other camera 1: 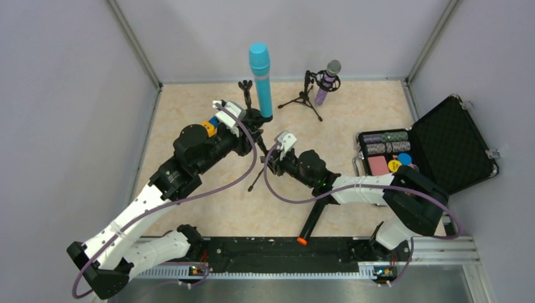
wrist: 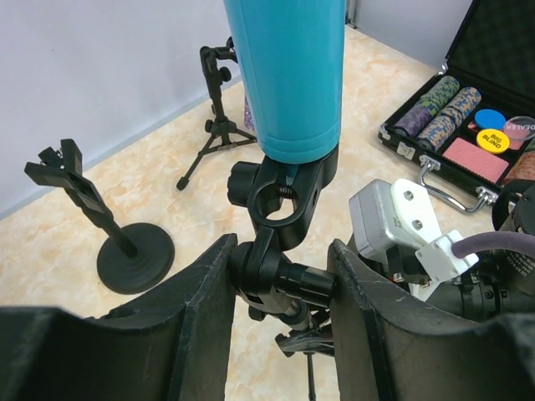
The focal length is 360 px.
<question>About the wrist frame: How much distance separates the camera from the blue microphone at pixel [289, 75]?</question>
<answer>10.7 centimetres</answer>
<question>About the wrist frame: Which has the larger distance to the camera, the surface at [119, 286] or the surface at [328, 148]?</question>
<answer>the surface at [119, 286]</answer>
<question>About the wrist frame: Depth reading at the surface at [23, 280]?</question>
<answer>53.0 centimetres</answer>
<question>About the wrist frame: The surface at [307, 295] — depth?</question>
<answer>11.1 centimetres</answer>
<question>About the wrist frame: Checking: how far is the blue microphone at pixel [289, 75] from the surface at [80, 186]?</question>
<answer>30.5 centimetres</answer>
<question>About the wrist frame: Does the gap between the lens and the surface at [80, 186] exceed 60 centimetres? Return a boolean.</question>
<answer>false</answer>
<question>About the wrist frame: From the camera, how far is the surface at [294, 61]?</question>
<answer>10.4 centimetres</answer>
